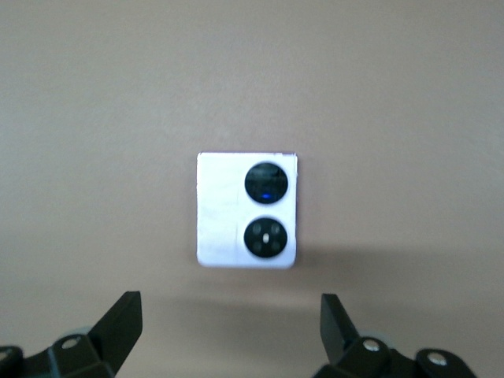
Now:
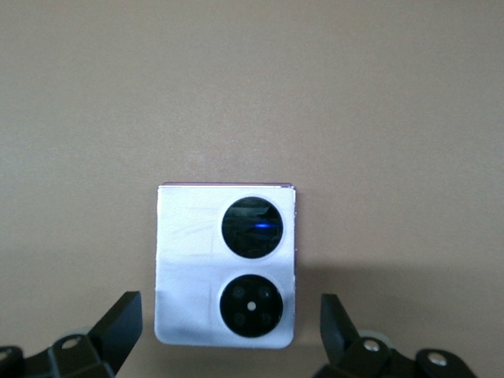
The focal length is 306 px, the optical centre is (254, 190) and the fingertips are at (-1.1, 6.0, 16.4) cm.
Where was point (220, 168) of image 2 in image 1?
[242, 141]
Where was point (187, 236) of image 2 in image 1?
[219, 190]
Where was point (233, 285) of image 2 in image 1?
[253, 223]
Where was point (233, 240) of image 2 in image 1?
[253, 191]
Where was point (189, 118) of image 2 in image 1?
[217, 103]
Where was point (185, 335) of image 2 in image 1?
[218, 258]
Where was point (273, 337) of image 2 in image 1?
[280, 258]
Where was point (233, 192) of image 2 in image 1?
[252, 158]
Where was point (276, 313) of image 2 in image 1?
[282, 241]
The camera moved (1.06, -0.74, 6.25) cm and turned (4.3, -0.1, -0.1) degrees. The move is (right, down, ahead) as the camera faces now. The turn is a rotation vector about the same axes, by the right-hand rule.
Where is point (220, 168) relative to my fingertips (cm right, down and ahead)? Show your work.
In image 1: (242, 141)
Lens distortion: small
Corrected for the turn = (242, 141) rotated by (-4.3, 0.1, 0.1) degrees = (243, 164)
Shift in x = 243 - 220 = 23 px
Pixels from centre = 243 - 254 = -11 px
Depth = (focal length × move right - pixels from centre × move ahead) / shift = (306 × 1.06 - (-11) × 6.25) / 23 = (324.36 - (-68.75)) / 23 = 393.11 / 23 = 17.1 cm
Right of the camera = (x - centre x) × depth / focal length = (220 - 254) × 17.1 / 306 = -1.9 cm
Down from the camera = (y - centre y) × depth / focal length = (168 - 190) × 17.1 / 306 = -1.2 cm
Offset = (right, down, depth) - fingertips = (-1.9, -1.2, 17.1) - (-1.1, 6.0, 16.4) = (-0.8, -7.2, 0.7) cm
Between the fingers? no
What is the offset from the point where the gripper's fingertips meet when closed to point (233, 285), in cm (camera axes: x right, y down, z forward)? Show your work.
In image 1: (253, 223)
Lens distortion: small
Corrected for the turn = (253, 223) rotated by (-4.3, 0.1, 0.1) degrees = (253, 246)
Shift in y = 246 - 285 = -39 px
Pixels from centre = 246 - 190 = 56 px
Depth = (focal length × move down - pixels from centre × move ahead) / shift = (306 × (-0.74) - 56 × 6.25) / (-39) = (-226.44 - 350) / (-39) = -576.44 / (-39) = 14.8 cm
Right of the camera = (x - centre x) × depth / focal length = (233 - 254) × 14.8 / 306 = -1.0 cm
Down from the camera = (y - centre y) × depth / focal length = (285 - 190) × 14.8 / 306 = 4.6 cm
Offset = (right, down, depth) - fingertips = (-1.0, 4.6, 14.8) - (-1.1, 6.0, 16.4) = (0.1, -1.4, -1.6) cm
Between the fingers? maybe
